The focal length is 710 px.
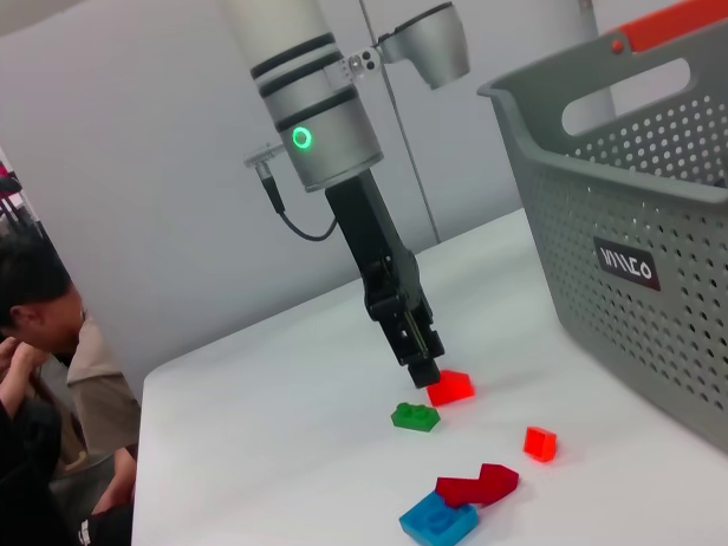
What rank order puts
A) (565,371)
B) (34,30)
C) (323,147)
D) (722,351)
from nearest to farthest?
(722,351)
(323,147)
(565,371)
(34,30)

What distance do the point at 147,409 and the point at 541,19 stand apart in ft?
2.00

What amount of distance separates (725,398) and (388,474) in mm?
213

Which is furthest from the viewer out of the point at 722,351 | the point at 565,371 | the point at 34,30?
the point at 34,30

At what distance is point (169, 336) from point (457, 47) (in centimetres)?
51.1

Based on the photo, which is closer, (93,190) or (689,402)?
(689,402)

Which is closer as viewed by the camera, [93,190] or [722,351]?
[722,351]

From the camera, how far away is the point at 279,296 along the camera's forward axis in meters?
0.84

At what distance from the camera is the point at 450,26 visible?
16.91 inches

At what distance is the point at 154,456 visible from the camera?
60.8cm

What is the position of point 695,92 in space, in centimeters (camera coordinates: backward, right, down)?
(-56.7, 26.1, -14.2)

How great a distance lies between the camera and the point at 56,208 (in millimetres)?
748

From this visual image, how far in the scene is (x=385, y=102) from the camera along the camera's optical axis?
0.81m

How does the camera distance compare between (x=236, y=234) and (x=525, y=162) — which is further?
(x=236, y=234)

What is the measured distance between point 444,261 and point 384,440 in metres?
0.31

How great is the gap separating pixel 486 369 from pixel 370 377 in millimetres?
104

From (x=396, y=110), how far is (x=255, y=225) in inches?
8.15

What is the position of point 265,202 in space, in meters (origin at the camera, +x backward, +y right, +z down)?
(-0.804, -0.111, -0.079)

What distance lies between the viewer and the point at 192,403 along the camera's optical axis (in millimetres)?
677

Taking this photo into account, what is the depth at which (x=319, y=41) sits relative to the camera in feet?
1.35

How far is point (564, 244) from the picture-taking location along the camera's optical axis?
468mm

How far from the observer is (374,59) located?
430 millimetres

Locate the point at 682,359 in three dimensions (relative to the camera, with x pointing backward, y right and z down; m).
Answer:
(-0.382, 0.169, 0.046)
